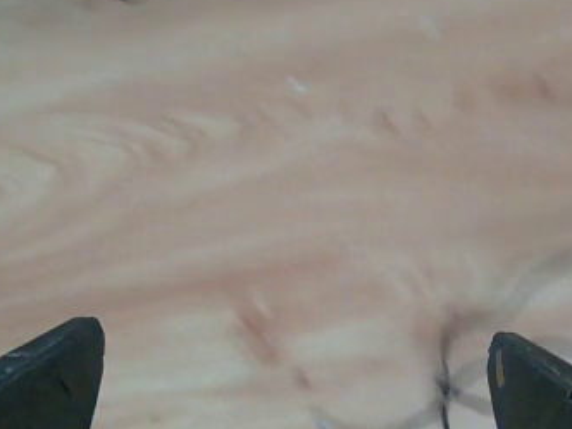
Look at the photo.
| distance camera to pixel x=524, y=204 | 30.7 cm |
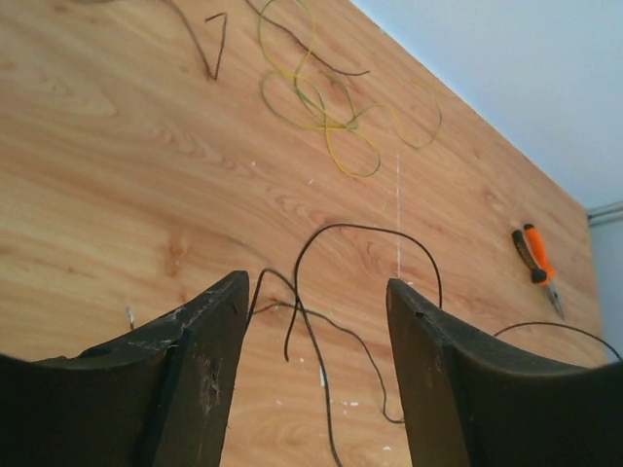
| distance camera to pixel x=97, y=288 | 25.8 cm |
